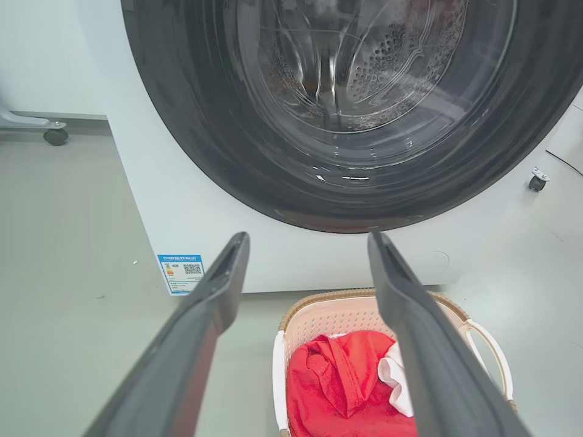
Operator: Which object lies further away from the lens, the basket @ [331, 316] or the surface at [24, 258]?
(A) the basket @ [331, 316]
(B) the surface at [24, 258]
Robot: (B) the surface at [24, 258]
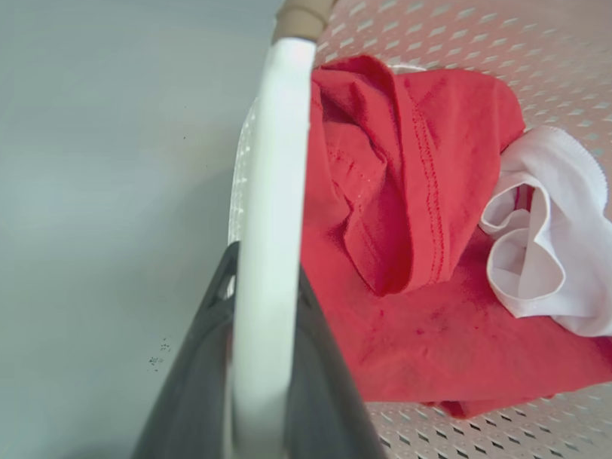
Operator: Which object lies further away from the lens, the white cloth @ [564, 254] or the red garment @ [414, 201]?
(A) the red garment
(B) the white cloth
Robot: (B) the white cloth
